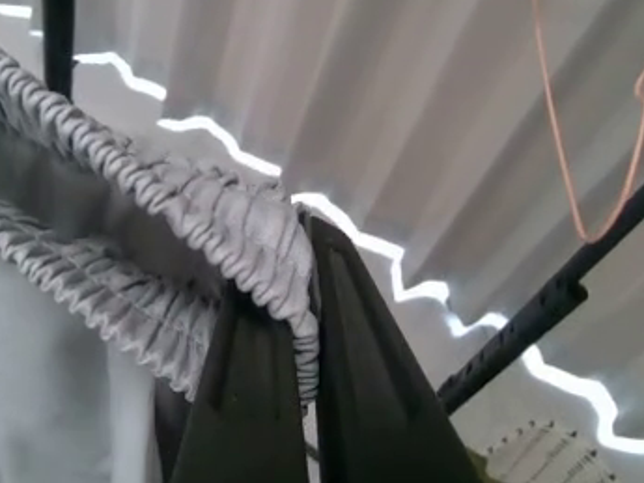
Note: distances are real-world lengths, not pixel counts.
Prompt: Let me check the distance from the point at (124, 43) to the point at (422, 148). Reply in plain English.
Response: My estimate is 0.96 m.

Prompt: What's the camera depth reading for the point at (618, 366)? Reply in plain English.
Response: 1.49 m.

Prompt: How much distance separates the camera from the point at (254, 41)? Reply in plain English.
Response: It's about 1.51 m away.

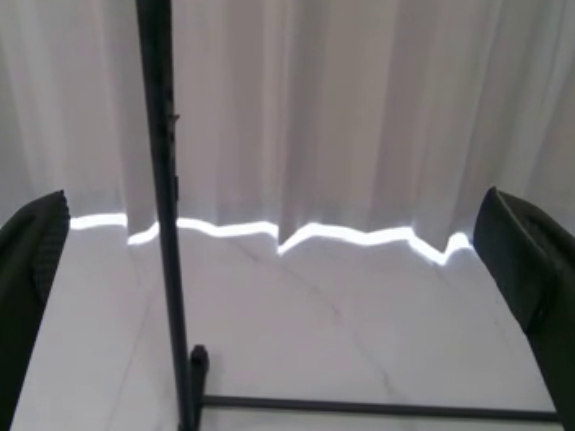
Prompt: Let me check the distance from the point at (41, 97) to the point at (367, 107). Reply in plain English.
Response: My estimate is 0.83 m.

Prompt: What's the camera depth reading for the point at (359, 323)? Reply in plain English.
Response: 1.25 m.

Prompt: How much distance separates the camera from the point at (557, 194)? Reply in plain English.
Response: It's about 1.47 m away.

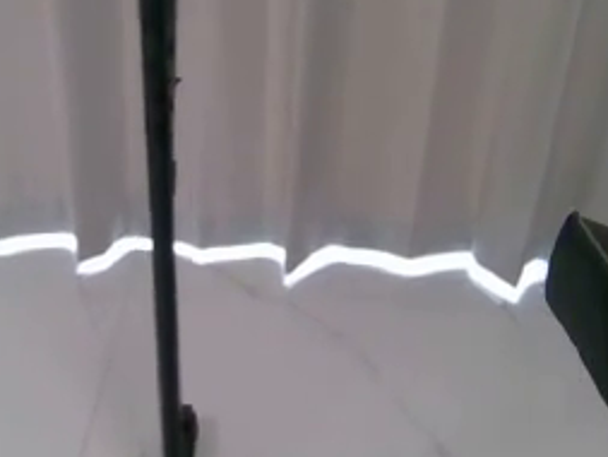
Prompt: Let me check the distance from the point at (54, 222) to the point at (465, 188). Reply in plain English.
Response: My estimate is 0.82 m.

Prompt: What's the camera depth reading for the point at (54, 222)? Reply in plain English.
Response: 1.55 m.

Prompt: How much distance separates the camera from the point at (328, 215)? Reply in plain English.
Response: It's about 1.58 m away.

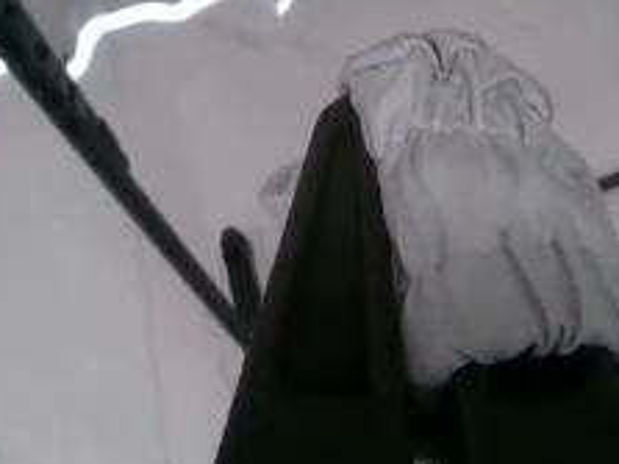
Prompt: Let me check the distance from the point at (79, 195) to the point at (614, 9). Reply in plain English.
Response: My estimate is 0.89 m.

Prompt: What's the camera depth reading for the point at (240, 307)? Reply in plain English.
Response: 1.22 m.

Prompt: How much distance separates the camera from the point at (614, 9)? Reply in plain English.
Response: It's about 1.37 m away.

